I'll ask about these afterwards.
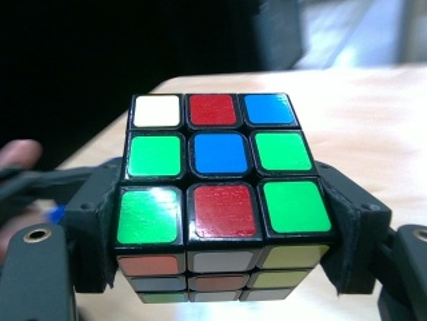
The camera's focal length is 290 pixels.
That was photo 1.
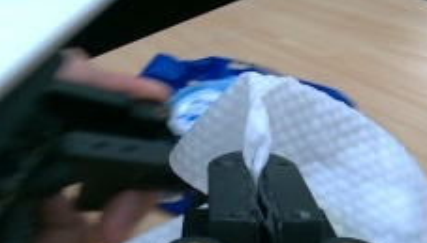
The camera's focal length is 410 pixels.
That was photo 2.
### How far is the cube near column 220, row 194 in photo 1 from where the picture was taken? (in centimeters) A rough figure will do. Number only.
8

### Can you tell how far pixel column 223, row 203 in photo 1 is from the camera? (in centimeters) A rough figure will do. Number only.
8

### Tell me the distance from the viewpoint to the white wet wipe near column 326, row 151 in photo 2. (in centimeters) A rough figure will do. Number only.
14

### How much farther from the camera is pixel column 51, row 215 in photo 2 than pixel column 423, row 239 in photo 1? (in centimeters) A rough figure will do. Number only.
9

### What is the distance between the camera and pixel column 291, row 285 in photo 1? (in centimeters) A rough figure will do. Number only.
9

